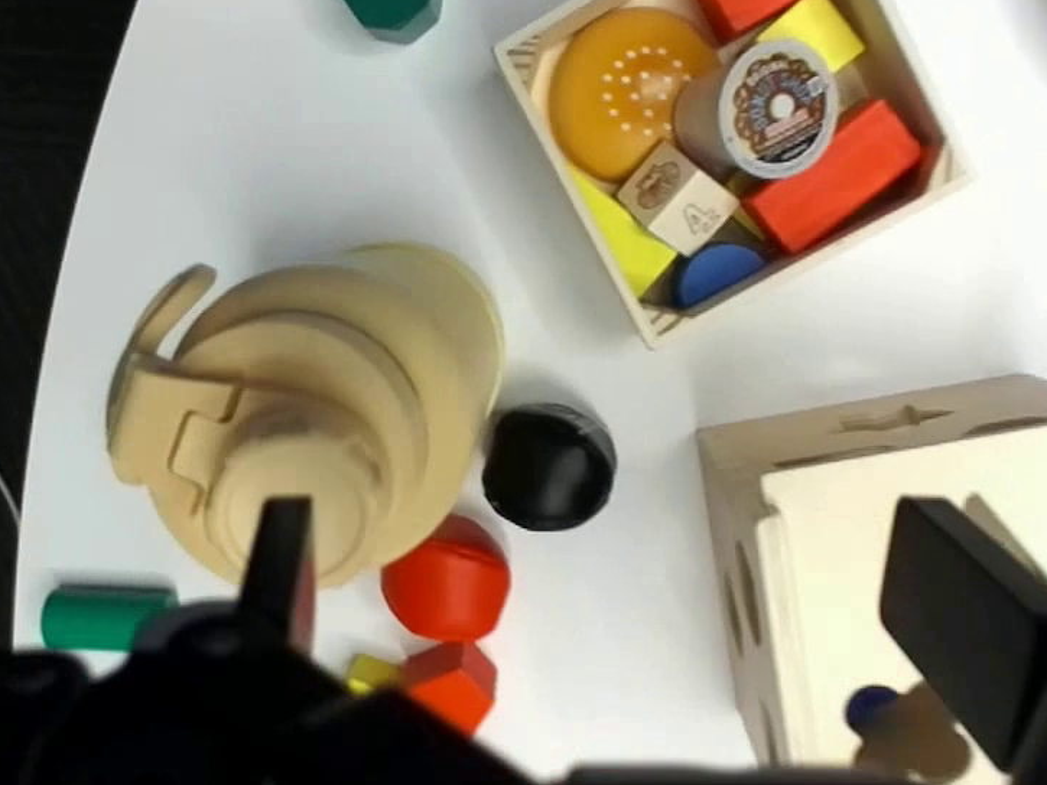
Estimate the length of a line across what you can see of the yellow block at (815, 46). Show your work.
Physical size ≈ 3.0 cm
Endpoints: (786, 11), (835, 71)
Size in the image = √((835 − 786)² + (71 − 11)²) = 77 px
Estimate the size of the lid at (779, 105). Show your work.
Physical size ≈ 4.9 cm
Endpoints: (779, 41), (779, 178)
Size in the image = 178 − 41 = 137 px
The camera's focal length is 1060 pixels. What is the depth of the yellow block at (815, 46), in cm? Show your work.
Depth = focal length × physical size / size in the image = 1060 × 3.0 / 77 = 41.3 cm
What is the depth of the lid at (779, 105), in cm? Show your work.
Depth = focal length × physical size / size in the image = 1060 × 4.9 / 137 = 37.9 cm
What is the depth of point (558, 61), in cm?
44.1
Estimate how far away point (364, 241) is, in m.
0.479
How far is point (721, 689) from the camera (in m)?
0.502
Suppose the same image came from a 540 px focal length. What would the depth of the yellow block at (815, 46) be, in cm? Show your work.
Depth = focal length × physical size / size in the image = 540 × 3.0 / 77 = 21.0 cm
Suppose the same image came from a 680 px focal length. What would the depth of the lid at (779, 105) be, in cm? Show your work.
Depth = focal length × physical size / size in the image = 680 × 4.9 / 137 = 24.3 cm
